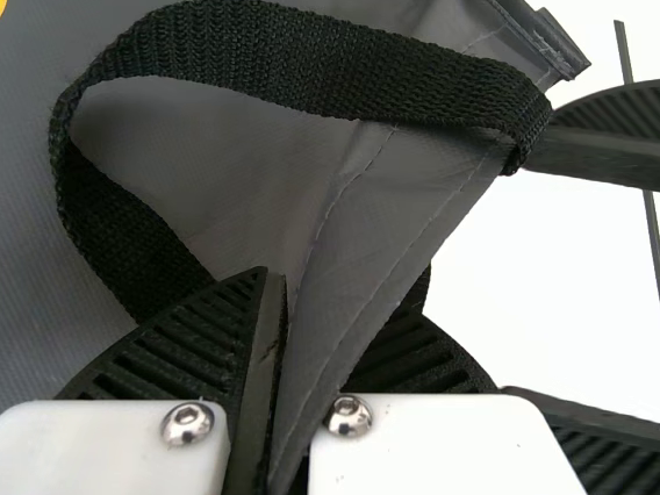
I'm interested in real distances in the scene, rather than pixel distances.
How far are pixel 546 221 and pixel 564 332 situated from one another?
10.7 centimetres

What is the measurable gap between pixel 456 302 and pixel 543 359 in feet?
0.362

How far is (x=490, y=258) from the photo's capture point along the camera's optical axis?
0.403 metres

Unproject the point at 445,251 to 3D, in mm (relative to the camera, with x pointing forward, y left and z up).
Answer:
(383, -97, -3)

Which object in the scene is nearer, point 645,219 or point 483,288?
point 483,288

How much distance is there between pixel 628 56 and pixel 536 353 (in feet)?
1.191

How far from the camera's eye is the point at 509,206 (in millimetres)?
418

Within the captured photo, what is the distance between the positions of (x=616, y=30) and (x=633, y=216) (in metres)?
0.214

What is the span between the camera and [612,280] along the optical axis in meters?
0.462

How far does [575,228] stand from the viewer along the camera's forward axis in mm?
449

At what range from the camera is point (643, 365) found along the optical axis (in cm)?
46.8

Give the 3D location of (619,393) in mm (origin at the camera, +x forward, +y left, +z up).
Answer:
(451, -288, -145)

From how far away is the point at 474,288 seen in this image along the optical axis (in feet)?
1.289

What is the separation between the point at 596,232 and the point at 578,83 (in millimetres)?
159

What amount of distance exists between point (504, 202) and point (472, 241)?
54 mm

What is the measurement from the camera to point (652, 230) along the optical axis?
0.494 meters

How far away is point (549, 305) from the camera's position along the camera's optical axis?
0.425 meters

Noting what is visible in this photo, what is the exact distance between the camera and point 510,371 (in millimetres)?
400

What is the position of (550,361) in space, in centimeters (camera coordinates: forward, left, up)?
(41.9, -20.3, -10.5)
